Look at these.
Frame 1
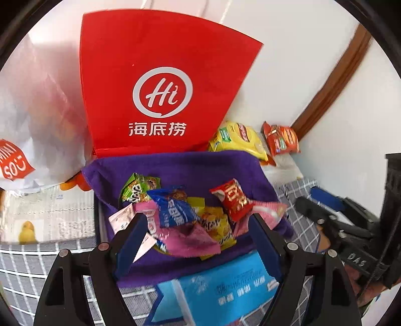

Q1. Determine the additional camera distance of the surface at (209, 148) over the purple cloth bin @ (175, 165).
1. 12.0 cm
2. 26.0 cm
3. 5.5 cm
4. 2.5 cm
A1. 3

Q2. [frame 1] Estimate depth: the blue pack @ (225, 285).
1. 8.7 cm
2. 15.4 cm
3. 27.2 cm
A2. 2

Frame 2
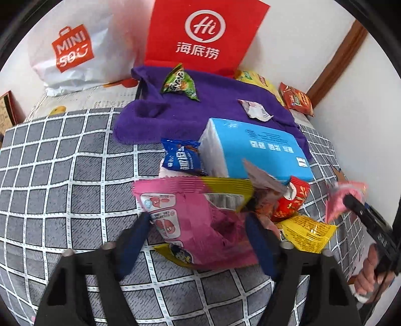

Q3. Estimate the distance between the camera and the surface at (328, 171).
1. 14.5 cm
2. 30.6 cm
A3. 2

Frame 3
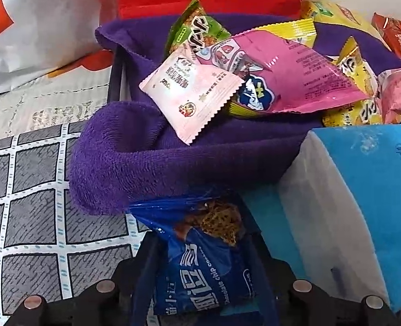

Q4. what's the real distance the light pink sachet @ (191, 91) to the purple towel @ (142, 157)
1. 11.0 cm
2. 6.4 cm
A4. 2

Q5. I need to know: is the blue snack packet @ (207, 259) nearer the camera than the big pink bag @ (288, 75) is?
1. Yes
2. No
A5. 1

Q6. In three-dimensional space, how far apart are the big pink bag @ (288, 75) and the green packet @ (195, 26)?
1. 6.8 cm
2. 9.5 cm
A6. 2

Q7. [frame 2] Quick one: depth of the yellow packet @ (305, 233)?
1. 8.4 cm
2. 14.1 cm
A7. 2

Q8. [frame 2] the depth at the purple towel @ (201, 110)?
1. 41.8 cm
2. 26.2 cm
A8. 2

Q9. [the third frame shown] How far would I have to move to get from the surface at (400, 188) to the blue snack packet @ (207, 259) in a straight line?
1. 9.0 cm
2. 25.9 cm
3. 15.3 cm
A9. 1

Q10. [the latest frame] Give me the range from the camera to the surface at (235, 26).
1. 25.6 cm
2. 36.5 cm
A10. 1

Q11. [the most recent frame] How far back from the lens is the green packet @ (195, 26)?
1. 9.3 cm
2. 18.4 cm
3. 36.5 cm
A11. 2

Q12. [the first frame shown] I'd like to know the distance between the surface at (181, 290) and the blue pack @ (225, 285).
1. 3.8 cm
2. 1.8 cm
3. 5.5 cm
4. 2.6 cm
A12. 3

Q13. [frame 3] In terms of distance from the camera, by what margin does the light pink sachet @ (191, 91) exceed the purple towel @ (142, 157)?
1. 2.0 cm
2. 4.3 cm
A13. 2

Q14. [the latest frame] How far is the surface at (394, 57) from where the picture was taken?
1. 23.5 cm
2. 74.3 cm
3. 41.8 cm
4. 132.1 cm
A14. 1

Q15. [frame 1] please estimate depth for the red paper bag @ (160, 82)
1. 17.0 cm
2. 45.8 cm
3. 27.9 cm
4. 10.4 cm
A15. 1

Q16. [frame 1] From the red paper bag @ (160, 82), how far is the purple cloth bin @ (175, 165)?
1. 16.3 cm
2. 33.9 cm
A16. 1

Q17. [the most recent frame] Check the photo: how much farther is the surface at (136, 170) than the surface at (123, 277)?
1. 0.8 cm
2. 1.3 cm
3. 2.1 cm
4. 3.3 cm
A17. 4

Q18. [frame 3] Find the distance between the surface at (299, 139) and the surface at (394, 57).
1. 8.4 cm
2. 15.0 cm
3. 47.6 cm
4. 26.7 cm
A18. 4

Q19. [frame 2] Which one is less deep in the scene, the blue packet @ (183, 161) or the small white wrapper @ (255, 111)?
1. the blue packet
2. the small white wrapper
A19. 1

